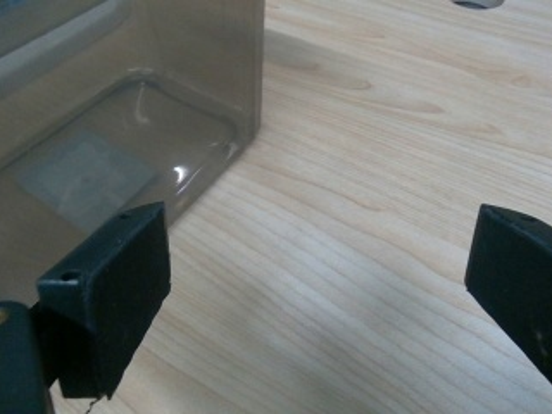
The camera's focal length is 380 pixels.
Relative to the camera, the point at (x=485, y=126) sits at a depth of 9 inches.
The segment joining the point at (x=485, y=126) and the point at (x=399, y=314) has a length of 6 inches.
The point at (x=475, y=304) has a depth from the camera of 7 inches.
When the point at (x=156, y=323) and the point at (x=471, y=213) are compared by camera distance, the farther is the point at (x=471, y=213).
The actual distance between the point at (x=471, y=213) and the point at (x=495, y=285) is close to 5 inches.
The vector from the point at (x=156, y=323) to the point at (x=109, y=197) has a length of 3 inches.
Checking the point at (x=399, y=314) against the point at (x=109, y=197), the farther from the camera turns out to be the point at (x=109, y=197).
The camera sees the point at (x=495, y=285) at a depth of 3 inches.
